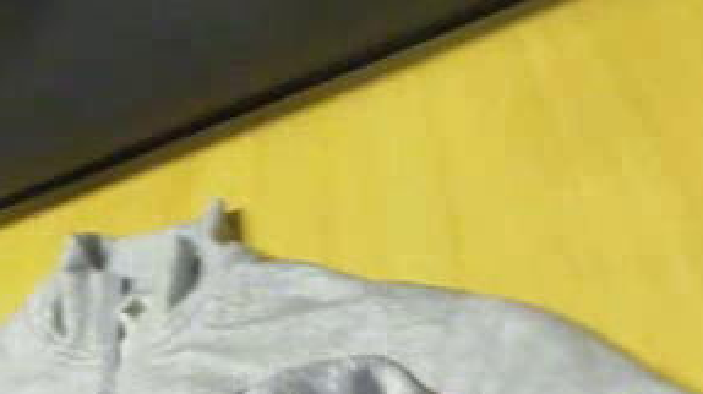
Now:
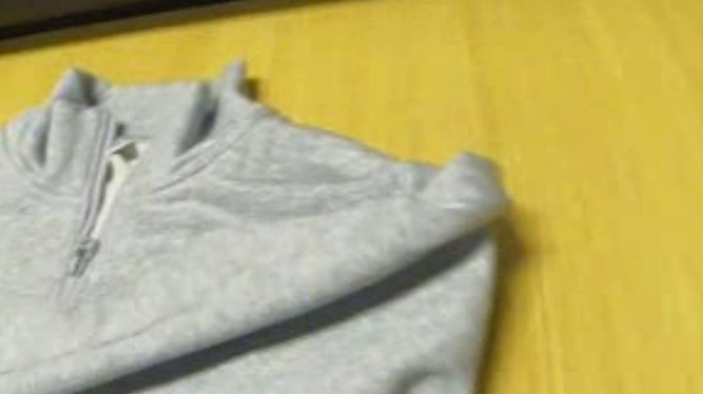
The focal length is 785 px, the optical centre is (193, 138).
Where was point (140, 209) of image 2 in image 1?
[149, 364]
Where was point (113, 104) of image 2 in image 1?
[118, 260]
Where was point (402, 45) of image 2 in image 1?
[367, 145]
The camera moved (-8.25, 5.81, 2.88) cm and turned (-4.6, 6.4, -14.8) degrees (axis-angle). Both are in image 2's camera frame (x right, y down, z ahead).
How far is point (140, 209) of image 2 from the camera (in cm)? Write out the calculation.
In image 1: (149, 364)
Lens distortion: too large to triangulate
Depth ≈ 44.7 cm
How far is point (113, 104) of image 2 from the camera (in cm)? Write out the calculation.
In image 1: (118, 260)
Lens distortion: too large to triangulate
Depth ≈ 57.2 cm
